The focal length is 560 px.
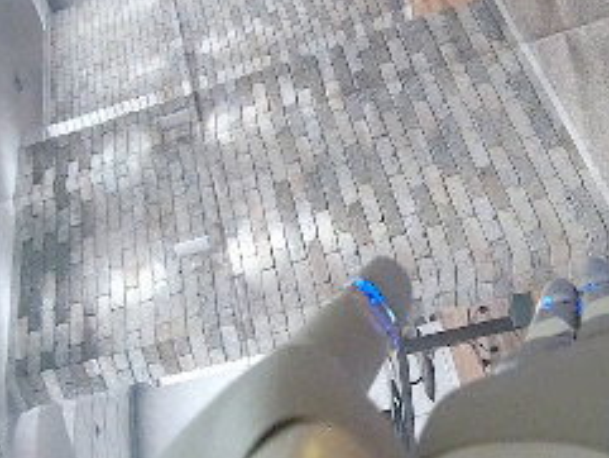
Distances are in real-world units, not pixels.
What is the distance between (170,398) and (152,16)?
0.400 m

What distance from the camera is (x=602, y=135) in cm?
48.8

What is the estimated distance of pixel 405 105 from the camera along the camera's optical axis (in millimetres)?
572

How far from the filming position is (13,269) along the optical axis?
2.588ft

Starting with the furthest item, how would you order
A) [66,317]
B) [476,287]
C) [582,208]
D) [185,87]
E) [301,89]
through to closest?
[66,317], [185,87], [301,89], [476,287], [582,208]

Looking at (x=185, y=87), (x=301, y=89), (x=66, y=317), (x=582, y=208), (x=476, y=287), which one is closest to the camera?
(x=582, y=208)

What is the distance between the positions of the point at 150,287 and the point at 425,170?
0.343m

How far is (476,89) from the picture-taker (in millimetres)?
539

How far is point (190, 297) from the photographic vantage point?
693 millimetres

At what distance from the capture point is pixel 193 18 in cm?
67.5

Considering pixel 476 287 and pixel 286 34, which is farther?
pixel 286 34

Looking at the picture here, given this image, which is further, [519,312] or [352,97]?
[352,97]

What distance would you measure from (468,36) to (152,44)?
36.5 cm

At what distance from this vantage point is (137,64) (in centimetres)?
70.8

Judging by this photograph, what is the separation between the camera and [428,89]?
0.560 metres

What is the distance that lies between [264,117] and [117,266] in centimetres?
23.9

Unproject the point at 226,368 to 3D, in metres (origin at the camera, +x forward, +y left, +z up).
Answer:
(0.681, 0.077, -0.141)

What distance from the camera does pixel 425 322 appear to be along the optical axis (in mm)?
580

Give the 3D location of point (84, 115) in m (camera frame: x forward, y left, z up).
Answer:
(0.740, 0.242, 0.124)

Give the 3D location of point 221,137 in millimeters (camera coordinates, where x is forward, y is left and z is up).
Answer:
(666, 84, 94)

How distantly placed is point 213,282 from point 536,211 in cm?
36.6

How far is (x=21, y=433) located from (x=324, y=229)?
442 mm

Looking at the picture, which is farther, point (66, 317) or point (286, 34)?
point (66, 317)
